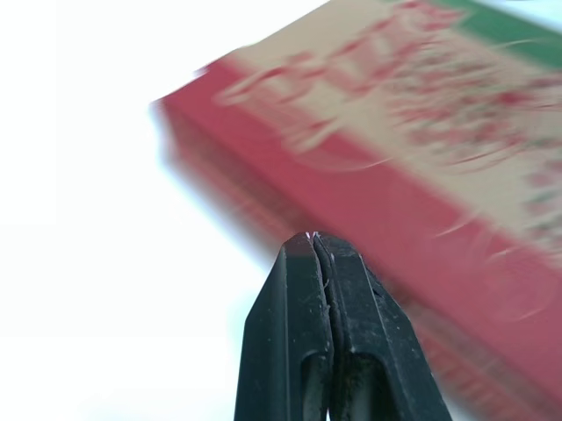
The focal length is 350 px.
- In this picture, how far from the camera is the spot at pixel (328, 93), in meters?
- 0.178m
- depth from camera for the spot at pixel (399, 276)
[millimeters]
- 121mm
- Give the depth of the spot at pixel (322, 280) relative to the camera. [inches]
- 2.7in
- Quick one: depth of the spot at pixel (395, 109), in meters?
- 0.174m
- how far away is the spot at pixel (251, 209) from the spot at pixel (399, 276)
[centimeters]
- 8.0cm
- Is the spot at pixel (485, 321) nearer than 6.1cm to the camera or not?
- no
